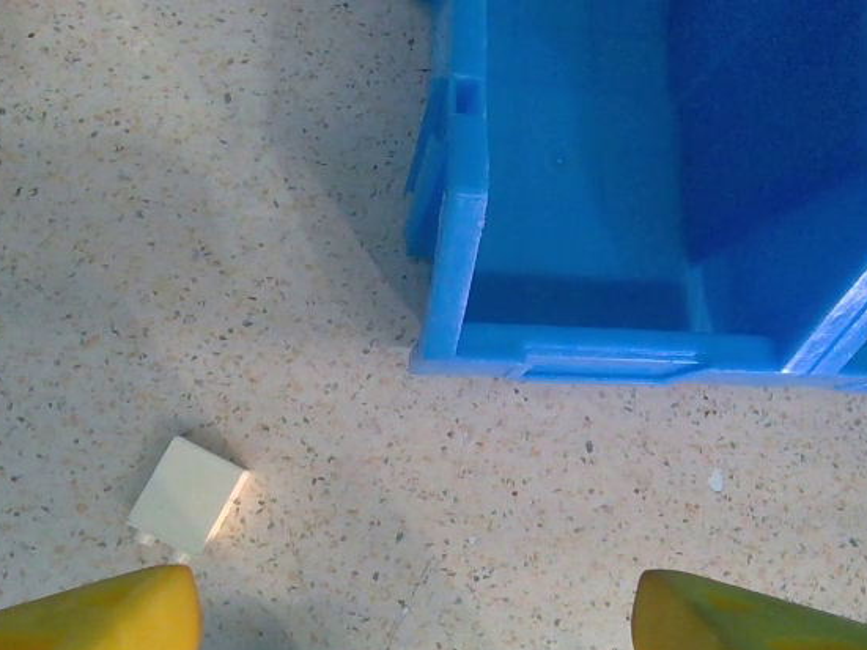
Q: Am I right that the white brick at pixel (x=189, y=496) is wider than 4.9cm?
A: No.
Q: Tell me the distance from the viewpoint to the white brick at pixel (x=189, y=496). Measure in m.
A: The z-distance from the camera to the white brick at pixel (x=189, y=496) is 0.238m.
